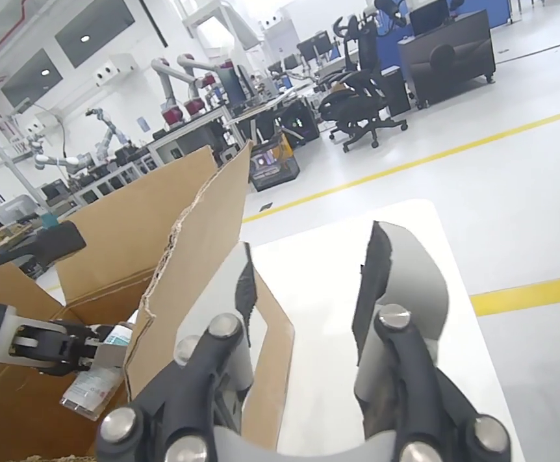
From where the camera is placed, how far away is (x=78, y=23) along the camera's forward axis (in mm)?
4837

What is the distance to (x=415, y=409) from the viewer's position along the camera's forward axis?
6.2cm

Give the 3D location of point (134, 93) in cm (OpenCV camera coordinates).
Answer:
(-222.2, -207.1, 502.2)

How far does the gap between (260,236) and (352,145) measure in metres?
1.48

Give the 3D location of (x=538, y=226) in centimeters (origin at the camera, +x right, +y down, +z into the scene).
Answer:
(105.2, -2.3, 115.4)

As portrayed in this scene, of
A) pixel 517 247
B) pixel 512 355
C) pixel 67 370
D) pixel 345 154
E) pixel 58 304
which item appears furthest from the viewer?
pixel 345 154

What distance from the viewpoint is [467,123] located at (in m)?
2.31

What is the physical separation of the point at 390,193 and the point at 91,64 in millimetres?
5208

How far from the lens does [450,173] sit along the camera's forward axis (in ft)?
5.95

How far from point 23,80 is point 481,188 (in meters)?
6.76

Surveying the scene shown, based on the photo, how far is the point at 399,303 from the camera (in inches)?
3.63

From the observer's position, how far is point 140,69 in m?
4.87

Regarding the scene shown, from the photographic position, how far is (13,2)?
4.12 m

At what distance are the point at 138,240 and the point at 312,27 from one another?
217.84 inches

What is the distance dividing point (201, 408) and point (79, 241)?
0.32 m

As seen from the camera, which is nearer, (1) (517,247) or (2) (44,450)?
(2) (44,450)

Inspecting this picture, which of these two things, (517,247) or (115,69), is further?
(115,69)

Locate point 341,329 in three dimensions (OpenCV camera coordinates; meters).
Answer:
(0.077, 0.129, 0.396)

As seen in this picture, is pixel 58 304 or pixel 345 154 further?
pixel 345 154

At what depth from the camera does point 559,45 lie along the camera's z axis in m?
2.70

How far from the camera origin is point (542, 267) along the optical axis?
99.1 cm

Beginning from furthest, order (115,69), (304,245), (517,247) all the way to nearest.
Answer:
(115,69) → (517,247) → (304,245)

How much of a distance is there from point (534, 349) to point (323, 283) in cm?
76.3
